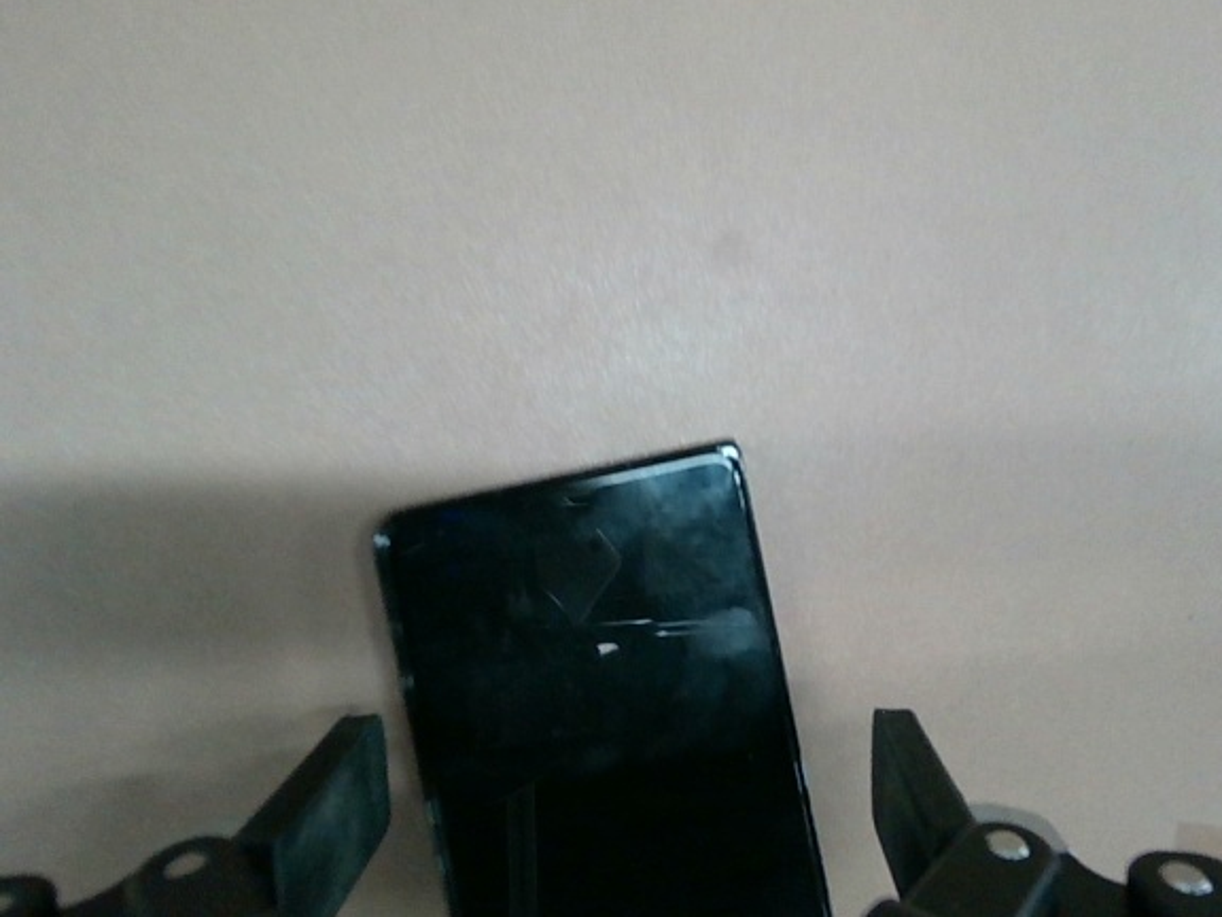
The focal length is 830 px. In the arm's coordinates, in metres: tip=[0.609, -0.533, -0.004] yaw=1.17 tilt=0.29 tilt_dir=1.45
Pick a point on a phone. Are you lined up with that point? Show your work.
Phone: pixel (582, 618)
Spot straight below the gripper: (633, 727)
Gap right in the image ~ -0.009 m
Gap up in the image ~ 0.022 m
Image right, in the arm's axes = (cos(yaw), sin(yaw)) = (cos(1.17), sin(1.17)) = (0.390, 0.921)
Image up, in the arm's axes = (-sin(yaw), cos(yaw)) = (-0.921, 0.390)
Move = gap right * image right + gap up * image up = -0.009 * (0.390, 0.921) + 0.022 * (-0.921, 0.390) = (-0.024, 0.000) m
Target = tip + move = (0.609, -0.533) + (-0.024, 0.000) = (0.585, -0.533) m
Length of the move = sqrt((-0.024)**2 + 0.000**2) = 0.024 m
Lined up (within 0.02 m)? 0.024 >= 0.02, so no
